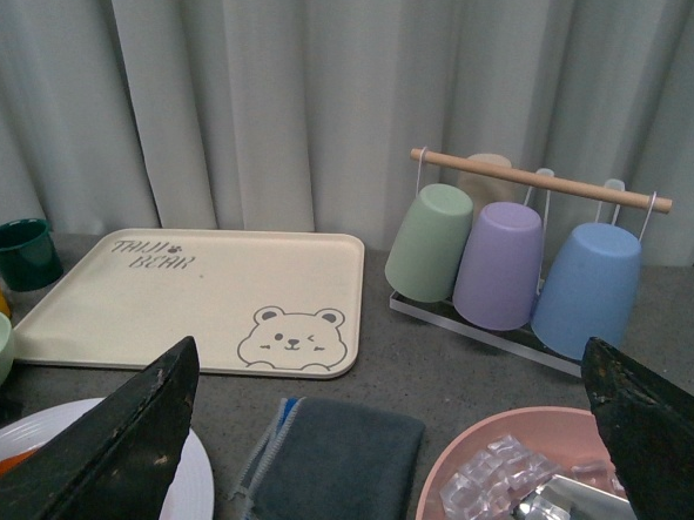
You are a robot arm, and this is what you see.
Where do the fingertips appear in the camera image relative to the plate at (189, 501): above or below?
above
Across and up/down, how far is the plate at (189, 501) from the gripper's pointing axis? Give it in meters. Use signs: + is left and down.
0.12, 0.27
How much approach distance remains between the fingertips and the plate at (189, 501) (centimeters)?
13
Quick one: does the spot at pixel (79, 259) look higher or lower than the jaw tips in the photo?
higher
